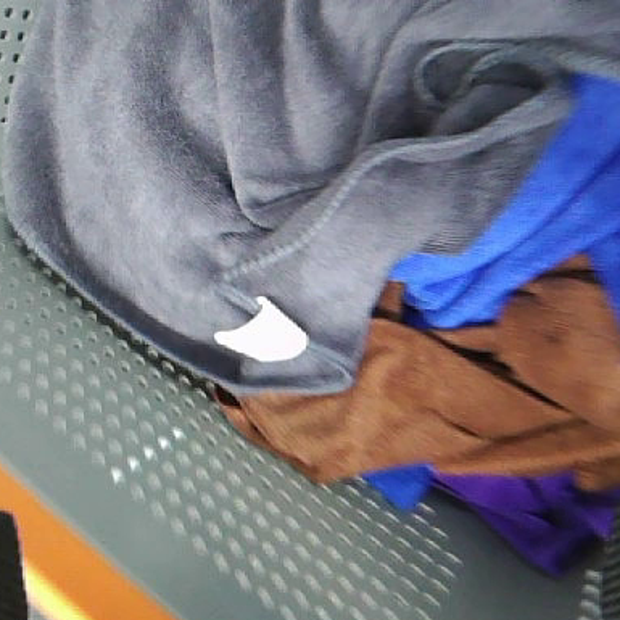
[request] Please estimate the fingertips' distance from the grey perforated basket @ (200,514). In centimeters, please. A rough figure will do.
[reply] Approximately 19 cm
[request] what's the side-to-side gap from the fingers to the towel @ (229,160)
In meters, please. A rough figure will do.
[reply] Left: 0.03 m
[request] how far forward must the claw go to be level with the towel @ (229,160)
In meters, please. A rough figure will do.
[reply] Approximately 0.22 m
